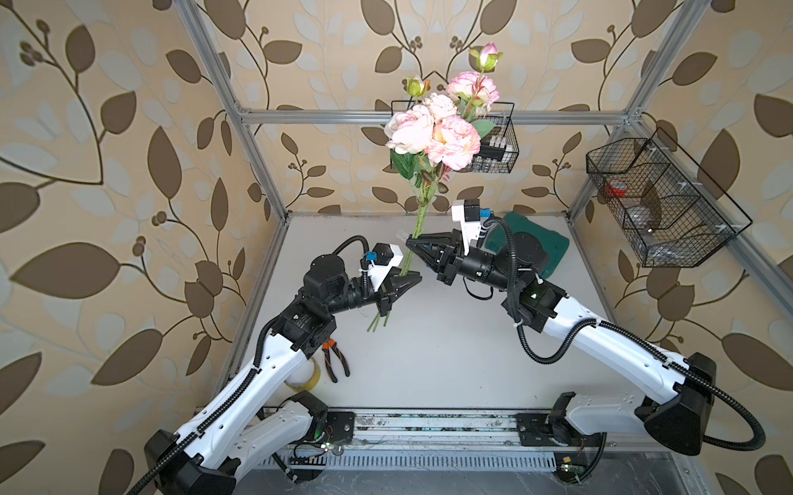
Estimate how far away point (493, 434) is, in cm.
74.7
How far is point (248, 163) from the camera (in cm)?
104.7
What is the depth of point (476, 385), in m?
0.82
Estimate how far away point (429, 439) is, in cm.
74.0
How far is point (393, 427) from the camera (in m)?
0.76
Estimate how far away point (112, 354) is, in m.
0.56
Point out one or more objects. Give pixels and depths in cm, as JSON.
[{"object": "clear plastic bag in basket", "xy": [639, 217], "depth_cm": 81.1}, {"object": "yellow tape roll", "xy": [312, 383], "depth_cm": 80.5}, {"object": "red small object in basket", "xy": [610, 190], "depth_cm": 83.5}]
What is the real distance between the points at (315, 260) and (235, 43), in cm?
69.7
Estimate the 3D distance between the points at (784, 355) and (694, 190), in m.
0.36
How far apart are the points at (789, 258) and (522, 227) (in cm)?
65.0
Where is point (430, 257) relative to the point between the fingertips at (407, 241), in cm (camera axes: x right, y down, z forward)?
4.4, 3.0, 1.2
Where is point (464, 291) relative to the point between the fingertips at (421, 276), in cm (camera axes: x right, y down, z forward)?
8.3, 2.5, -3.4
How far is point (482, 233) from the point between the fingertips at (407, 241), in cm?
13.6
